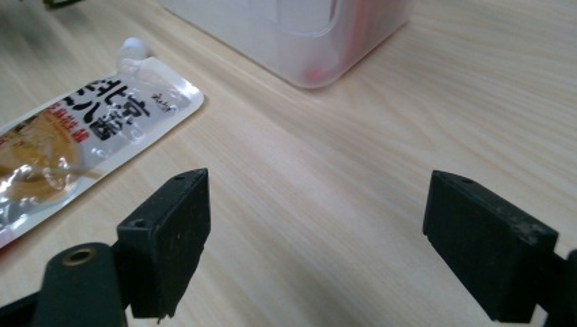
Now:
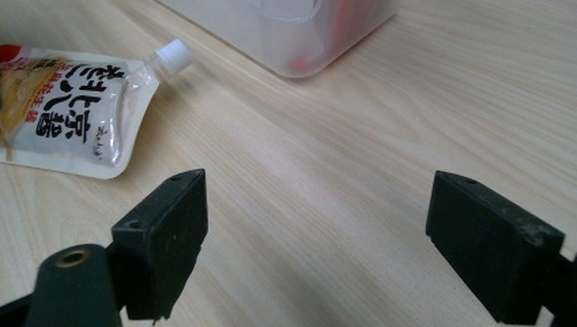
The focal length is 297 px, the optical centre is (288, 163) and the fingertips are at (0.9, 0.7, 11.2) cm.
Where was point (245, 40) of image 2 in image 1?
[261, 52]
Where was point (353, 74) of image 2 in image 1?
[367, 83]
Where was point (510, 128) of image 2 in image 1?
[527, 135]
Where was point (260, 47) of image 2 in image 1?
[276, 58]
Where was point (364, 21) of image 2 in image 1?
[377, 30]
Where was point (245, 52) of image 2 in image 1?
[260, 63]
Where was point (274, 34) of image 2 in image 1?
[290, 47]
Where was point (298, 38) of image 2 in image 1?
[314, 51]
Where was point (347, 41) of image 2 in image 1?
[361, 51]
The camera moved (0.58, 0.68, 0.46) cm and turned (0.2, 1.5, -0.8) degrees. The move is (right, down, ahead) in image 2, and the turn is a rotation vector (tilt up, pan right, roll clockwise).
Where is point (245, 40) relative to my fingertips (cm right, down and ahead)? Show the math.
Match in image 1: (261, 52)
Lens distortion: small, but the parallax is too slight for a reliable depth
Depth by eye ≈ 20.2 cm
Right of the camera = (x − centre x) × depth ÷ focal length = (245 − 288) × 20.2 ÷ 297 = -2.9 cm
Down from the camera = (y − centre y) × depth ÷ focal length = (40 − 163) × 20.2 ÷ 297 = -8.4 cm
Offset = (right, down, depth) − fingertips = (-2.9, -8.4, 20.2) − (0.9, 0.7, 11.2) = (-3.8, -9.1, 9.0) cm
Between the fingers? no
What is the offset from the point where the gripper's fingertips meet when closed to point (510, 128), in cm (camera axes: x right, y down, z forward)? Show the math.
Match in image 1: (527, 135)
Lens distortion: small
Corrected for the turn = (527, 135) rotated by (-0.2, -1.5, 0.8) degrees = (515, 140)
Parallax in y = 140 − 128 = 12 px
Pixels from centre = 140 − 163 = -23 px
Depth = (focal length × move down − pixels from centre × move ahead) ÷ parallax = (297 × 0.68 − (-23) × 0.46) ÷ 12 = (201.96 − (-10.58)) ÷ 12 = 212.54 ÷ 12 = 17.7 cm
Right of the camera ≈ 13.4 cm
Down from the camera ≈ -2.1 cm
Offset = (right, down, depth) − fingertips = (13.4, -2.1, 17.7) − (0.9, 0.7, 11.2) = (12.5, -2.8, 6.5) cm
Between the fingers? no
